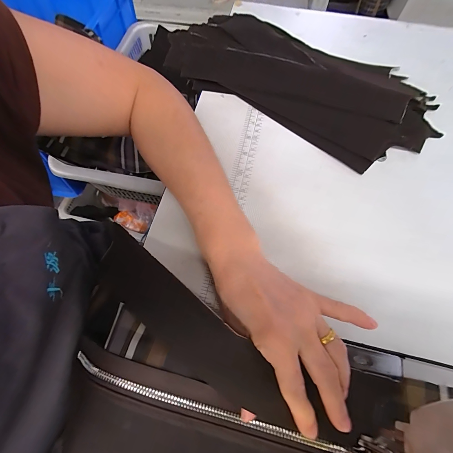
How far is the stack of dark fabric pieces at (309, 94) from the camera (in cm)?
34.6
